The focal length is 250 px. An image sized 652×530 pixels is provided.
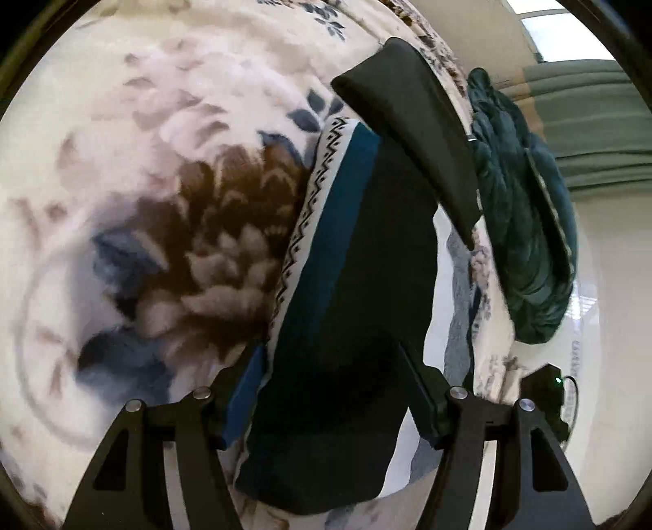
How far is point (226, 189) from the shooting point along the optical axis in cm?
11.9

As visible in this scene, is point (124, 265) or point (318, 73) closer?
point (124, 265)

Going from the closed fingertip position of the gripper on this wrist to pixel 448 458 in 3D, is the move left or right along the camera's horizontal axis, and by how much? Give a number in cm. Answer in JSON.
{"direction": "right", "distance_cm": 3.1}

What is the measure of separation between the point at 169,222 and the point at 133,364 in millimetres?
69

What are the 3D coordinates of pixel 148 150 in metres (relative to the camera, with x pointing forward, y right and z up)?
(0.088, -0.088, 0.060)

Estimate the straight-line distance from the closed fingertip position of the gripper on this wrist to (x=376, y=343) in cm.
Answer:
2.8

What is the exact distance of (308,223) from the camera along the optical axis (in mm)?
130

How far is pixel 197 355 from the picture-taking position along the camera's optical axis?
107 millimetres

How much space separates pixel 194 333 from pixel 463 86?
0.897 meters

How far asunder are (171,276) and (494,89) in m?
1.093

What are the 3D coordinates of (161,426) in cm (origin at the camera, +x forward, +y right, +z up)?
(5.6, -5.4, -4.9)

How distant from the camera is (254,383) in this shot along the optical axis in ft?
0.302

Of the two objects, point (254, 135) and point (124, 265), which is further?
point (254, 135)

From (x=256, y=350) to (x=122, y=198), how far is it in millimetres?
94

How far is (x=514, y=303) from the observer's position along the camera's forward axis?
61.9cm

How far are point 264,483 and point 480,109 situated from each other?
3.078 ft

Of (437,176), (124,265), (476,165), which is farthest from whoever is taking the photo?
(476,165)

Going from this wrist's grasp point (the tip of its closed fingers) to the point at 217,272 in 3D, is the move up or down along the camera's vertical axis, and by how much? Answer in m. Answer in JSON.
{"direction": "up", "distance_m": 0.035}

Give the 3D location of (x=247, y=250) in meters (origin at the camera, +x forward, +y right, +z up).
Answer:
(0.126, -0.042, 0.012)

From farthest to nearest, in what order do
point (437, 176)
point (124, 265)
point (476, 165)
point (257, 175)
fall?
1. point (476, 165)
2. point (437, 176)
3. point (257, 175)
4. point (124, 265)

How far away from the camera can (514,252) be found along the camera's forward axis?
46.5cm

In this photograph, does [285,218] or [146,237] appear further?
[285,218]

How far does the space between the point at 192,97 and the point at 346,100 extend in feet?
0.485

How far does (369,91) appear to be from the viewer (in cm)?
19.8

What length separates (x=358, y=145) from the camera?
0.144 m

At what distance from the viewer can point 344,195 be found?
136 mm

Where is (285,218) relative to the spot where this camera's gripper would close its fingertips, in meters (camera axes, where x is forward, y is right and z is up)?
(0.012, -0.024, 0.066)
